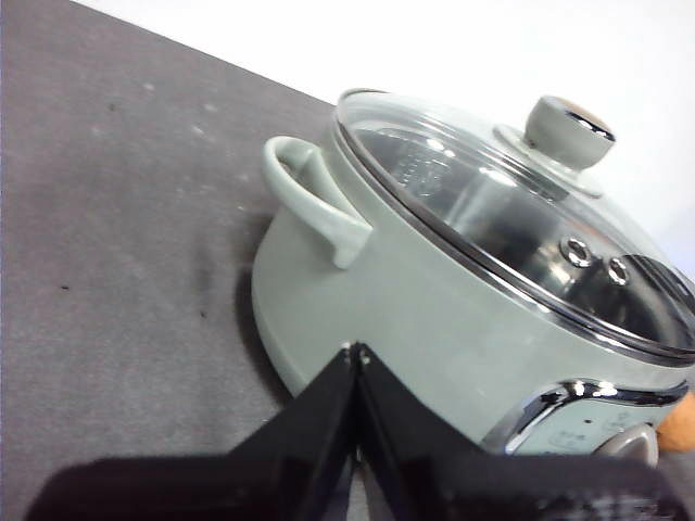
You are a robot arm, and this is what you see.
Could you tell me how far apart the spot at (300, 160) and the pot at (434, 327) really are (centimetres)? 10.8 centimetres
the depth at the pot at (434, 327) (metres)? 0.197 metres
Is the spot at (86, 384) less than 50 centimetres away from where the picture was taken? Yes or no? Yes
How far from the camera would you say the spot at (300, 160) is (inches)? 9.6 inches
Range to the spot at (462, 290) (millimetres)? 189 millimetres
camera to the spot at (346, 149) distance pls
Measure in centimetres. 22.9 centimetres
